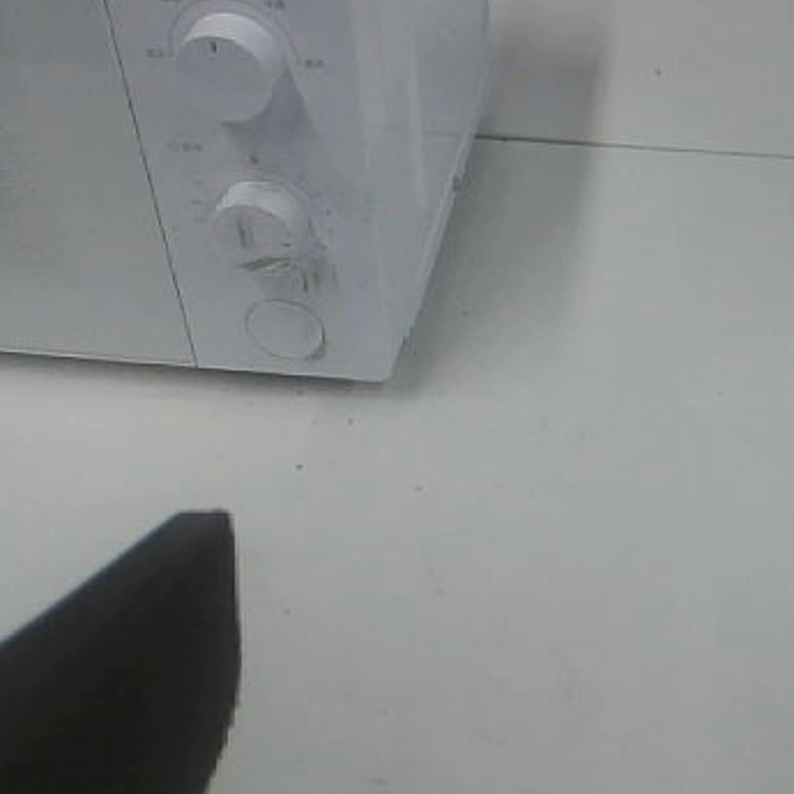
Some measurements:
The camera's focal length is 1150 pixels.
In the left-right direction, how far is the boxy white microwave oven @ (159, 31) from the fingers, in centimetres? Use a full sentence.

Measured left/right from the fingertips, the boxy white microwave oven @ (159, 31) sits 14.4 cm to the left.

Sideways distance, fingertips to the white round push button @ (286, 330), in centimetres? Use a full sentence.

The side offset from the fingertips to the white round push button @ (286, 330) works out to 11.9 cm to the left.

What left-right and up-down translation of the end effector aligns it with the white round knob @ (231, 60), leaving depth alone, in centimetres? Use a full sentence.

The in-plane displacement between the gripper axis and the white round knob @ (231, 60) amounts to 11.4 cm to the left and 0.2 cm up.

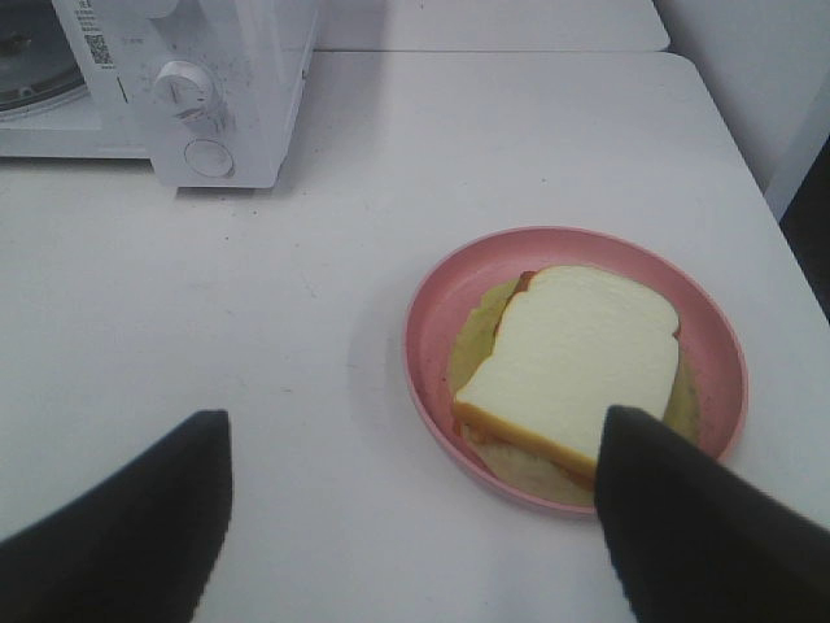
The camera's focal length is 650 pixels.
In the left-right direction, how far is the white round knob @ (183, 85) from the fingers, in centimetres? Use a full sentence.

Measured left/right from the fingertips, the white round knob @ (183, 85) sits 14.7 cm to the left.

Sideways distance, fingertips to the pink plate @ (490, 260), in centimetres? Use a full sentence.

The side offset from the fingertips to the pink plate @ (490, 260) works out to 6.1 cm to the right.

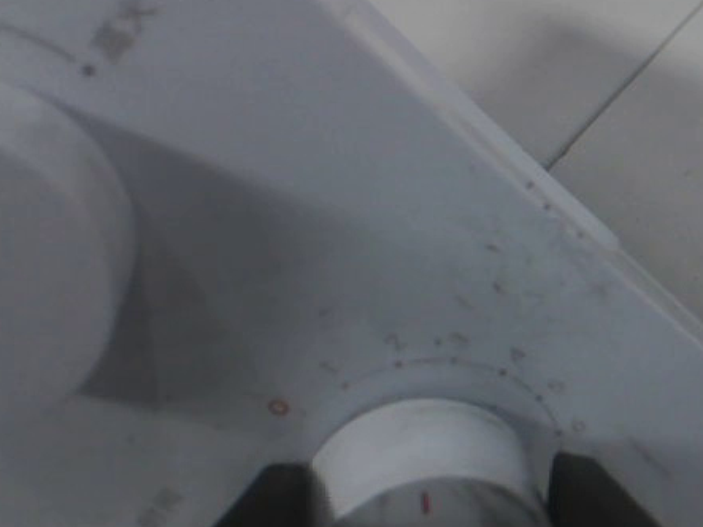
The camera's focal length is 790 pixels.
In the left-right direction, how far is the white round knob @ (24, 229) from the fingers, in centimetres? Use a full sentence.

Measured left/right from the fingertips, the white round knob @ (24, 229) sits 4.1 cm to the left.

